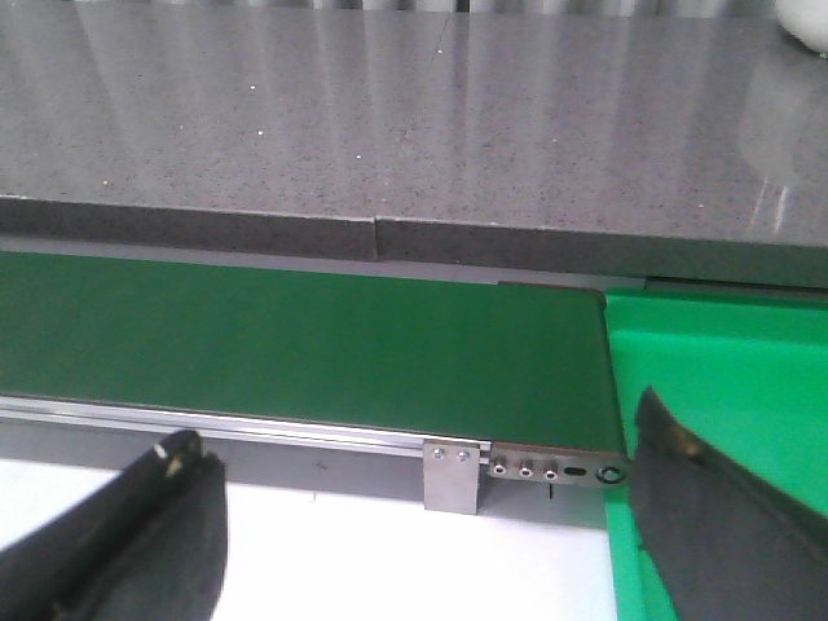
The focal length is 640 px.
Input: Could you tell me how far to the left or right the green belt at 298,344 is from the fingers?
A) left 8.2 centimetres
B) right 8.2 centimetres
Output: A
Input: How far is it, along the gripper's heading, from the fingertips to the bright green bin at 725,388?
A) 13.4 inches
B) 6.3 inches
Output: A
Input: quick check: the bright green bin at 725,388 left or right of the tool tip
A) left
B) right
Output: B
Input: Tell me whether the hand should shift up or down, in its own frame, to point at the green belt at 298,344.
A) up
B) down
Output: B
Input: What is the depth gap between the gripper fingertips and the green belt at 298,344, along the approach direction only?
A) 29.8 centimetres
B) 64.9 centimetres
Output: A
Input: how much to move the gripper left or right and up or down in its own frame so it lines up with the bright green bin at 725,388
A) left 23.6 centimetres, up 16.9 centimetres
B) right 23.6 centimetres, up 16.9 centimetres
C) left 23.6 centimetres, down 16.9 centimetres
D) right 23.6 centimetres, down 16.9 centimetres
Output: D
